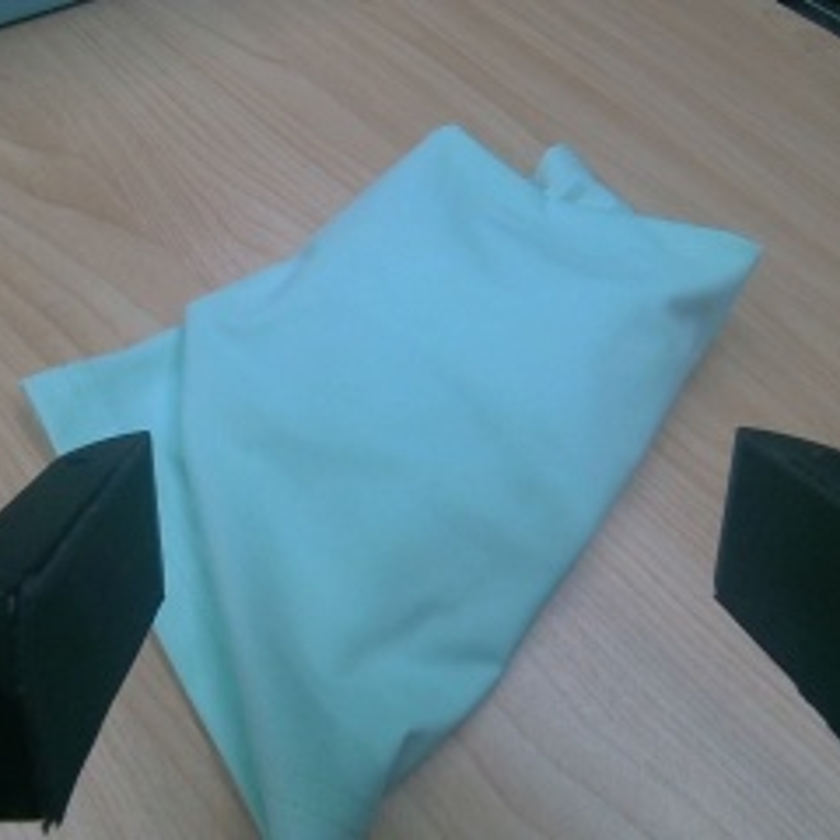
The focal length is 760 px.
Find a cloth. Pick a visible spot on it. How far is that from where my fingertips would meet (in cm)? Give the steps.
Where the fingertips would meet: pixel (426, 464), depth ≈ 11.2 cm
Cloth: pixel (400, 400), depth ≈ 20.0 cm
Ahead = object depth - fingertip depth = 20.0 - 11.2 = 8.8 cm
Right of the fingertips ≈ 0.0 cm
Down from the fingertips ≈ -1.1 cm
Distance = sqrt(ahead^2 + right^2 + down^2) = sqrt(8.8^2 + 0.0^2 + (-1.1)^2) = 8.9 cm
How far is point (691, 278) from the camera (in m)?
0.213
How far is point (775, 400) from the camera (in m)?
0.242
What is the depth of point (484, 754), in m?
0.175
